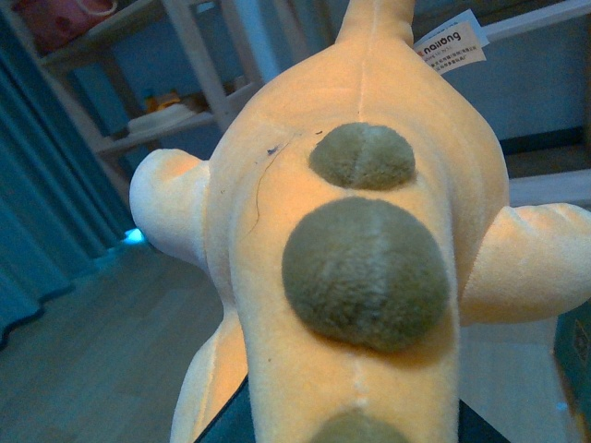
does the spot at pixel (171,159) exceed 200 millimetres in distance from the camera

No

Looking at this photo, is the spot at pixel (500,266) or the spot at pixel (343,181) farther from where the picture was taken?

The spot at pixel (500,266)

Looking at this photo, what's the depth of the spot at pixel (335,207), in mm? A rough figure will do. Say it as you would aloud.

Sixty-one millimetres

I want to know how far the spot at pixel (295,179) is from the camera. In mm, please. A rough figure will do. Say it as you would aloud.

Seventy millimetres

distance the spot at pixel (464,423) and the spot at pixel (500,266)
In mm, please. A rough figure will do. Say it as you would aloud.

Sixty-four millimetres

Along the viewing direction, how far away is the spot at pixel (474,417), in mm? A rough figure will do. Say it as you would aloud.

Sixty-three millimetres

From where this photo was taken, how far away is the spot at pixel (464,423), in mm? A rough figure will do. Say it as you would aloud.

Sixty-one millimetres

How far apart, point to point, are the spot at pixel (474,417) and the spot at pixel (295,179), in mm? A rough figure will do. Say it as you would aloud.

Fifty-three millimetres

